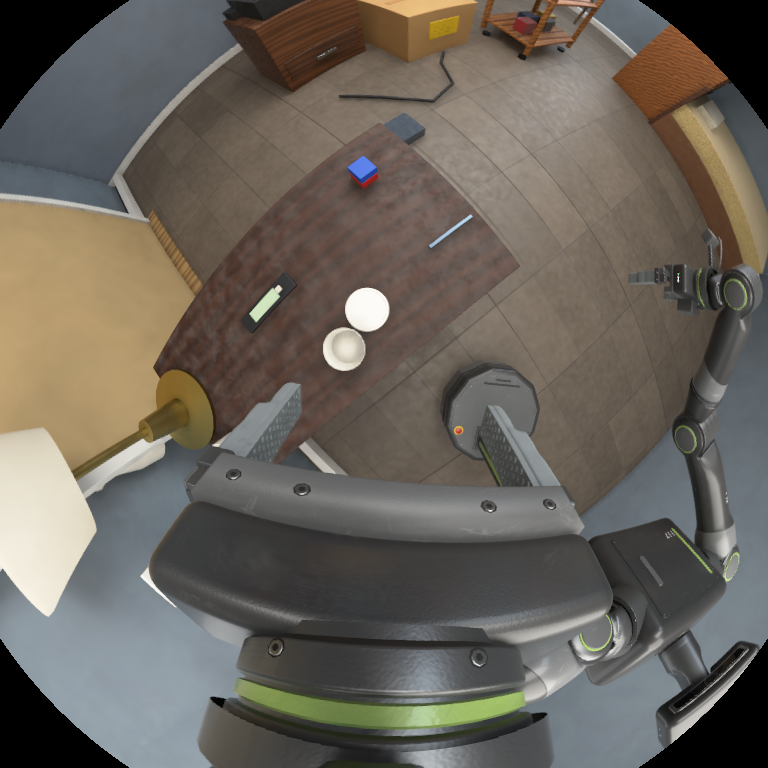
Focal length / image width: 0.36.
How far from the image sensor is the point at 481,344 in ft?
4.857

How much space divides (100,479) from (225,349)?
1.869 feet

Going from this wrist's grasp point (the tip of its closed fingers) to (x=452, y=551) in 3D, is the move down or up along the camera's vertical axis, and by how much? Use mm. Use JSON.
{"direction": "down", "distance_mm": 22}

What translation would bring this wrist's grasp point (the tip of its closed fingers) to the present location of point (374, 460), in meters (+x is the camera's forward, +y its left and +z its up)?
(1.543, 0.065, -0.467)

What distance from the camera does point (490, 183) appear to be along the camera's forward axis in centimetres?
122.7

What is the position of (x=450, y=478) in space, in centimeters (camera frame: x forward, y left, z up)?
(171.1, -43.5, -61.8)

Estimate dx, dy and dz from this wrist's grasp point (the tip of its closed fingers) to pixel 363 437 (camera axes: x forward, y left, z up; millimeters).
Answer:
(1506, 130, -311)

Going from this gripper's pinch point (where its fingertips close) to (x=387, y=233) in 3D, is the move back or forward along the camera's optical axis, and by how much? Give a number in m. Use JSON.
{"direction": "forward", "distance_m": 0.434}

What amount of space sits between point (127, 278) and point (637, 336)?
3.217 metres

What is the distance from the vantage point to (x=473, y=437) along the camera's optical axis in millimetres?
1347

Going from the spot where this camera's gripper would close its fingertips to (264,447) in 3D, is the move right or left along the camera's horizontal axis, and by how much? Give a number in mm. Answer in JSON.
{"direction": "left", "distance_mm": 57}

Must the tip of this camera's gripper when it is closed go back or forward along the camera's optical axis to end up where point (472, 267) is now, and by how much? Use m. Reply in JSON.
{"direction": "forward", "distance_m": 0.442}

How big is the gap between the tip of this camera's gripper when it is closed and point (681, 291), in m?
0.470

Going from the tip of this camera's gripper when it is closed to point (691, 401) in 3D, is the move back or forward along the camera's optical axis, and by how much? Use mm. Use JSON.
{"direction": "forward", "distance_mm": 105}

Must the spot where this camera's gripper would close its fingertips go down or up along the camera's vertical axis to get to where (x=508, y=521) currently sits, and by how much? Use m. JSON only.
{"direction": "down", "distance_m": 0.021}

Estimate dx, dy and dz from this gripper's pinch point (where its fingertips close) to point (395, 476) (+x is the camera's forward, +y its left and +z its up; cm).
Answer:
(156.5, -6.9, -58.3)

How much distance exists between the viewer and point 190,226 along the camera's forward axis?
4.493 ft

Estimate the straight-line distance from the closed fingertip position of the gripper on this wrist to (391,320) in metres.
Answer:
0.516

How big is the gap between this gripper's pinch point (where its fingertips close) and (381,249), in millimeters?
557
